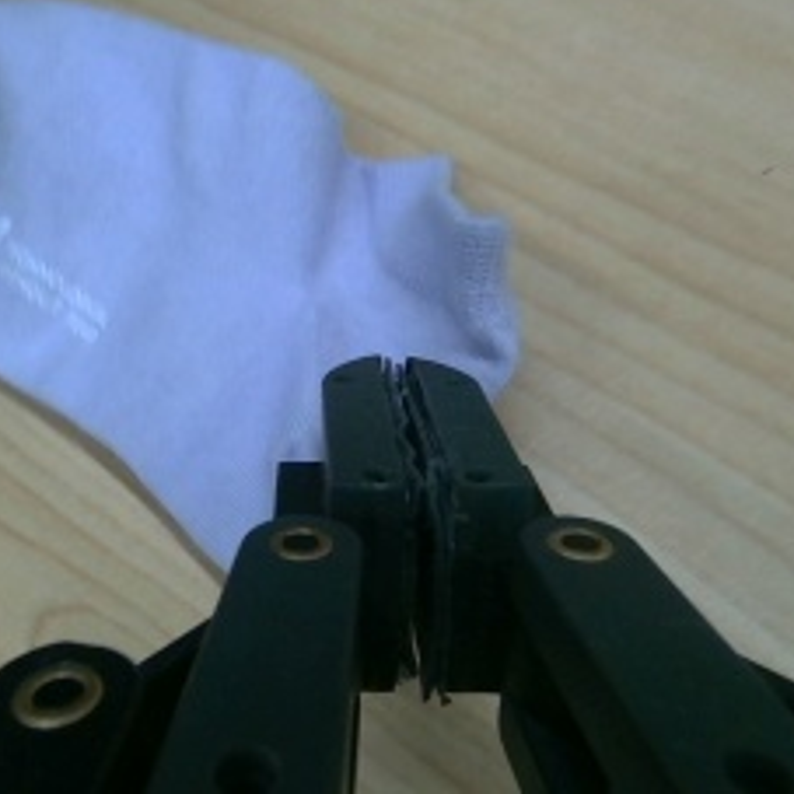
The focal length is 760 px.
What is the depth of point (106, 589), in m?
0.131
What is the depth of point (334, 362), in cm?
12.6
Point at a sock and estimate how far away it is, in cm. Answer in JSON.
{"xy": [134, 229], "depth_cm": 14.7}
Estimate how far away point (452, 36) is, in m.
0.184
